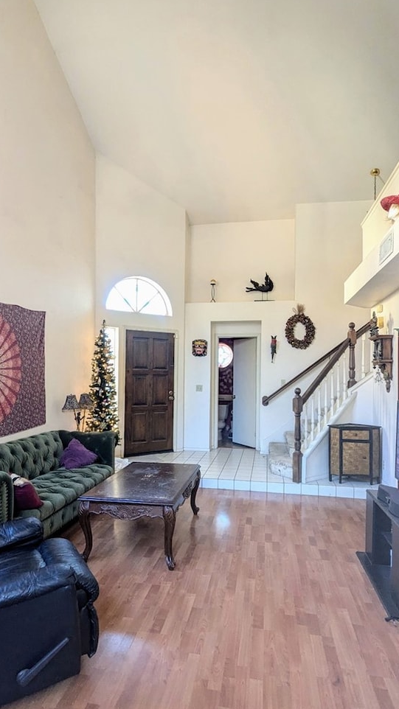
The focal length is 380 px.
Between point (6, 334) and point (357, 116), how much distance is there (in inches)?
198

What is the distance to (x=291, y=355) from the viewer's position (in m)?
6.55

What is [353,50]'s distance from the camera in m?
4.27

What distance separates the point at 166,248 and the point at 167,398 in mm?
2647

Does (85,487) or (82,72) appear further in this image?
(82,72)

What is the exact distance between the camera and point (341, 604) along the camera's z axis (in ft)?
7.83

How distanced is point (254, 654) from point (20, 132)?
516 cm

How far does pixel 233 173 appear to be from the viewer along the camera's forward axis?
20.5 feet

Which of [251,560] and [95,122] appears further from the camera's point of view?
[95,122]

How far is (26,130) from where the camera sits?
4.36 metres

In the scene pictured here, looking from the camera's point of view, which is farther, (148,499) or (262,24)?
(262,24)

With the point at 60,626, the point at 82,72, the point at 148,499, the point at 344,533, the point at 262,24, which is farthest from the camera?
the point at 82,72

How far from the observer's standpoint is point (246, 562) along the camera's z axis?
115 inches

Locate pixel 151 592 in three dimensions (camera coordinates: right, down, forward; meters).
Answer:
(-0.33, 1.64, 2.50)

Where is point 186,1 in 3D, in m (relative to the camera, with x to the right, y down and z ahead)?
(-0.14, -3.73, 4.21)

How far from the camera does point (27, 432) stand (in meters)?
4.23

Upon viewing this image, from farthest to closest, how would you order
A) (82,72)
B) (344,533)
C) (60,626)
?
(82,72)
(344,533)
(60,626)

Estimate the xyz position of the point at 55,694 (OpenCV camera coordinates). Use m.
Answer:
(-0.68, 1.60, 1.67)

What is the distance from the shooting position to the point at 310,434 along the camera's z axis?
5137 millimetres

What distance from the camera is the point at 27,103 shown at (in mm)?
4405

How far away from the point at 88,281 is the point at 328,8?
14.0ft

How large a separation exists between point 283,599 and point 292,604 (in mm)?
69

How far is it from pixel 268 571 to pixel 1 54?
17.9 feet
